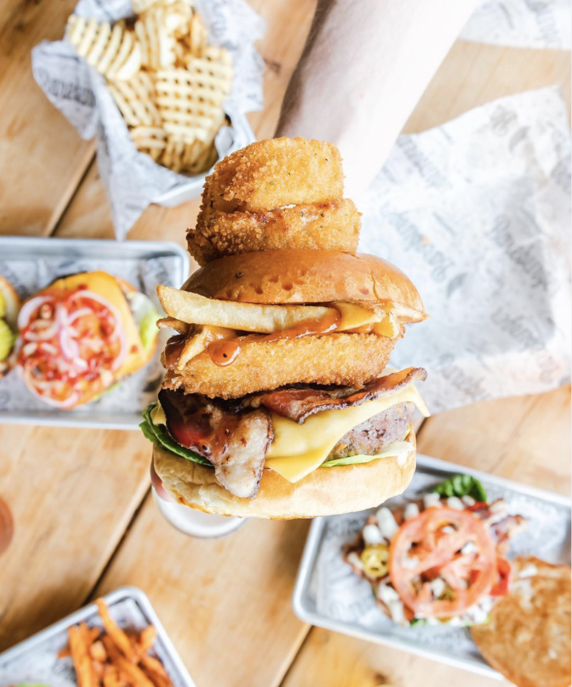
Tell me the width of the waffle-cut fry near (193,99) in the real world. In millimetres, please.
Approximately 53 millimetres.

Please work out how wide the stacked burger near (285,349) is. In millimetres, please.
Approximately 117 millimetres.

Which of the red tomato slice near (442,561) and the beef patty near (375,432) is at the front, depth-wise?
The beef patty.

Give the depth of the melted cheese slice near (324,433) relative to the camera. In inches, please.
Approximately 16.1 inches.

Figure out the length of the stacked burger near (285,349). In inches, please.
Approximately 6.7 inches.

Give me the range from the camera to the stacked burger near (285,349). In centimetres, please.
Approximately 39.0 centimetres.

